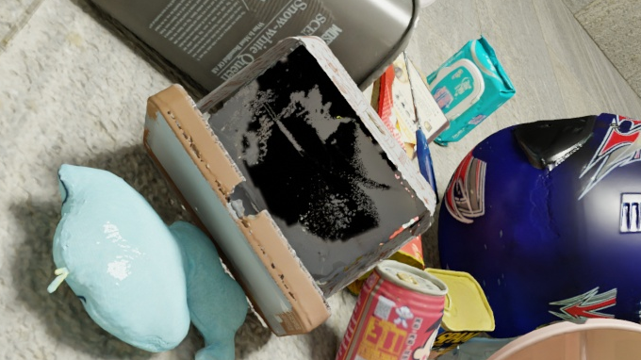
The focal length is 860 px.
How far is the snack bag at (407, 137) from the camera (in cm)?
80.5
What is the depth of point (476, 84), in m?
1.12
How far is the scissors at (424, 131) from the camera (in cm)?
90.8
